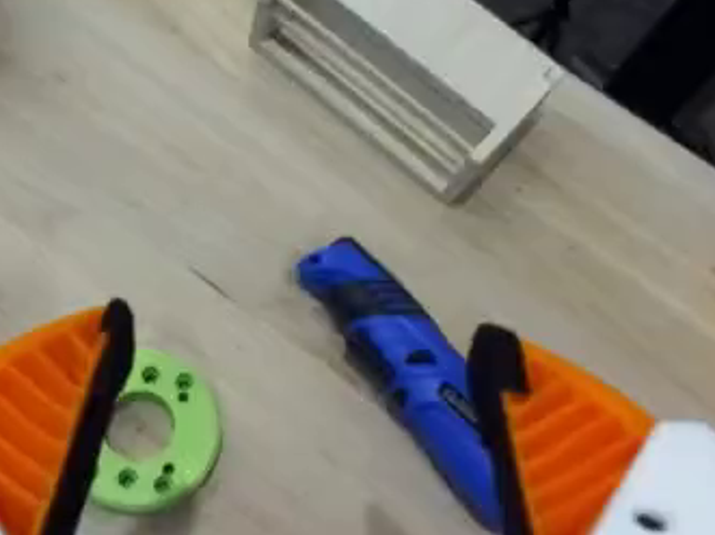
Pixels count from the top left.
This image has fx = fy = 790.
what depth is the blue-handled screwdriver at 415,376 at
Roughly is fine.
44 cm

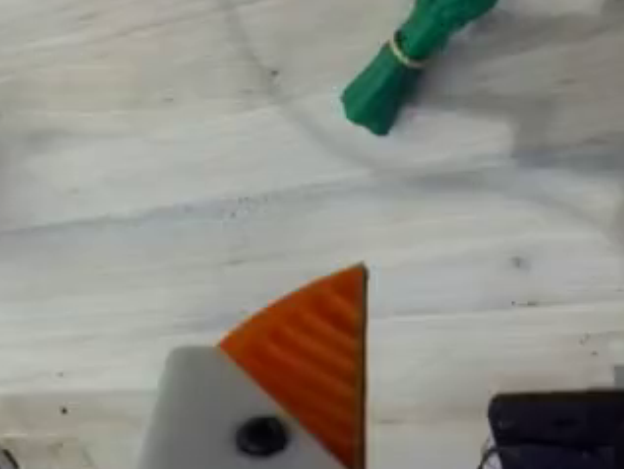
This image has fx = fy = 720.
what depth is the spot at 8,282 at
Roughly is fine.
53 cm

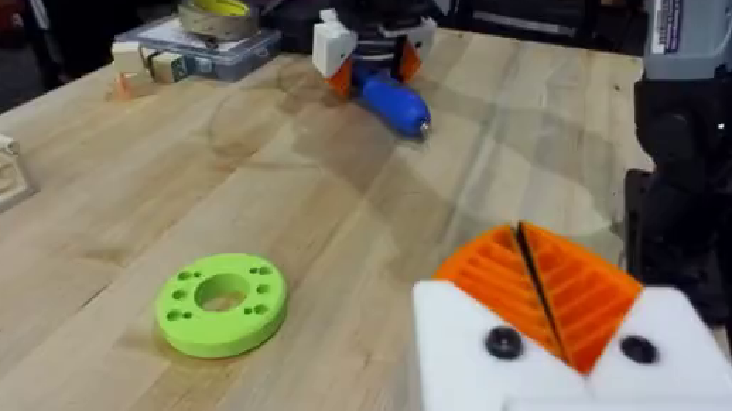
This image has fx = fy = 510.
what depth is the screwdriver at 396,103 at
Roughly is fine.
58 cm

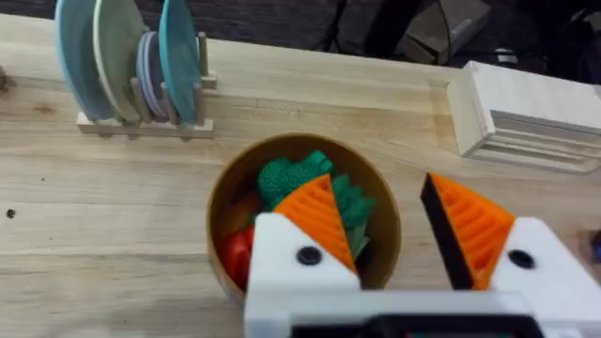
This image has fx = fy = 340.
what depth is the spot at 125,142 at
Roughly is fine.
34 cm

